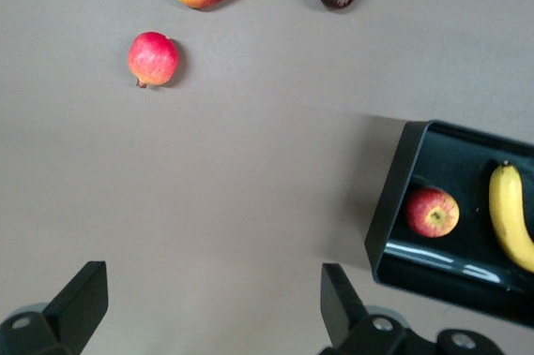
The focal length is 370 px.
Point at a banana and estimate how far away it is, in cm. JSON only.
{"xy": [506, 194], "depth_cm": 52.3}
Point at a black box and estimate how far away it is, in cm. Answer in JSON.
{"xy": [462, 267], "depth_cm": 59.5}
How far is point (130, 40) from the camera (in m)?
0.603
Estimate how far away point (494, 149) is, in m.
0.560
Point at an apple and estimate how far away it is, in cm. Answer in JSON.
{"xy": [431, 208], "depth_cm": 51.8}
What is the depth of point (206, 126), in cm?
60.9
